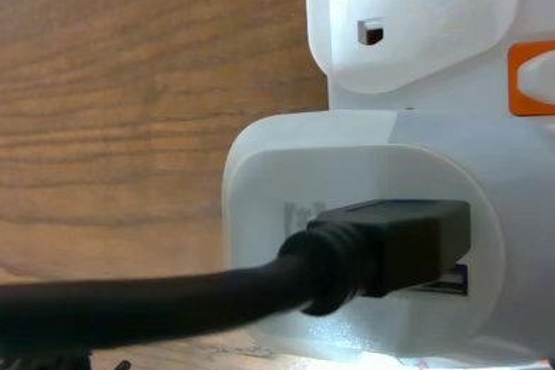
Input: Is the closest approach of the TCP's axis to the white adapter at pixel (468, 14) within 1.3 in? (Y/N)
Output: N
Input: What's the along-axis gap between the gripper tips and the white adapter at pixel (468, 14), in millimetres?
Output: 32
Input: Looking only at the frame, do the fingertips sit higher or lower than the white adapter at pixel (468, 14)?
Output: lower
